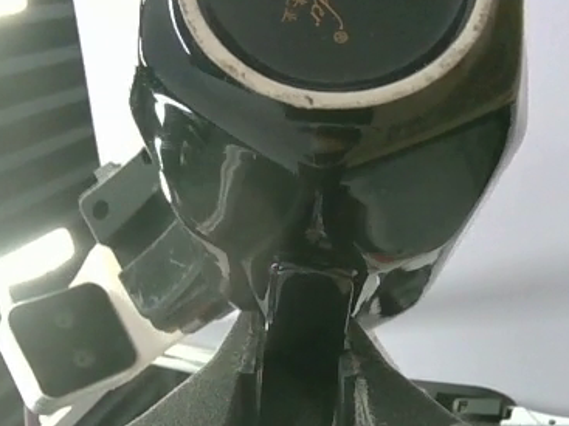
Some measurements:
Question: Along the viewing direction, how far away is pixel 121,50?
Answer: 80 centimeters

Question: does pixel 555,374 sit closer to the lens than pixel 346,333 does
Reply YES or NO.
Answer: NO

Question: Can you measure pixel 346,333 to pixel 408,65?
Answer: 6 centimeters

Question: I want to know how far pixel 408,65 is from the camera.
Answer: 9 centimeters

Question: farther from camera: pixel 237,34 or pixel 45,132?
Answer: pixel 45,132

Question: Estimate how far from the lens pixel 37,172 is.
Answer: 238 centimeters

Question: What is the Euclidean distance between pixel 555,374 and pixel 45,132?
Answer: 214 centimeters

